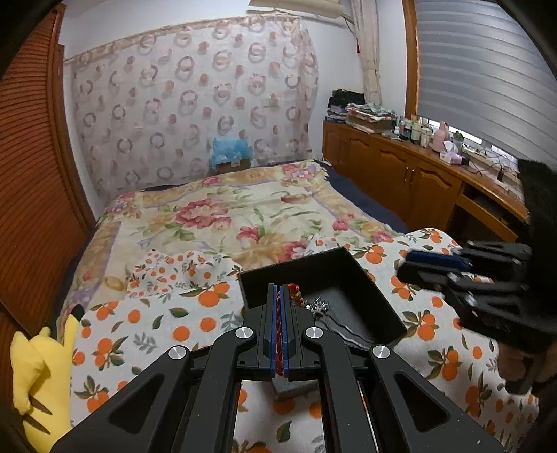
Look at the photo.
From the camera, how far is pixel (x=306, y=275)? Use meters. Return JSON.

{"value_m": 0.242}

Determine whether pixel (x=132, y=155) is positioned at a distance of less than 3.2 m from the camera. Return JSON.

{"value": true}

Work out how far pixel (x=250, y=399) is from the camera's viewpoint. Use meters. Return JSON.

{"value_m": 0.161}

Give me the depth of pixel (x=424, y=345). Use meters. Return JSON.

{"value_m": 0.189}

